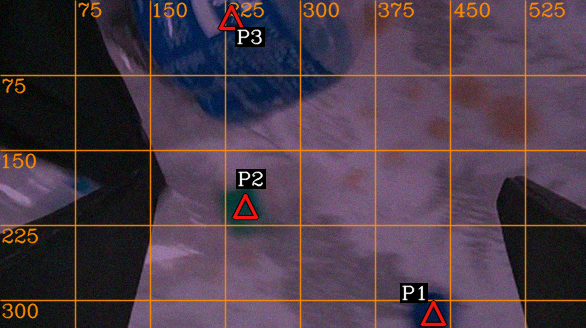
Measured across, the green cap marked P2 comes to 28 mm.
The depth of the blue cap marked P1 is 381 mm.
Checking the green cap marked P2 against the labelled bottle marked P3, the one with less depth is the labelled bottle.
